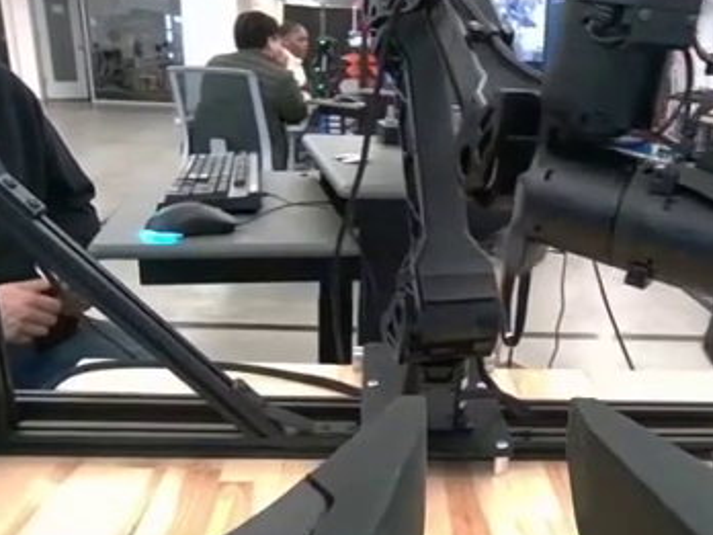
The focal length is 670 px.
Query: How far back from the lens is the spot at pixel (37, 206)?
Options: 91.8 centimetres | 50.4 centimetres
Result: 50.4 centimetres
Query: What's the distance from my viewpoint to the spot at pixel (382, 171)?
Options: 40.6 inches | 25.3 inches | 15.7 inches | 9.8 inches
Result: 40.6 inches
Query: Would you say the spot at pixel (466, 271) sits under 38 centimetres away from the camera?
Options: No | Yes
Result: No
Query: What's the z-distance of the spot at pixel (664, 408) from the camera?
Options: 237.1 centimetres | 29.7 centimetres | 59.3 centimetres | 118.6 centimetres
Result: 59.3 centimetres
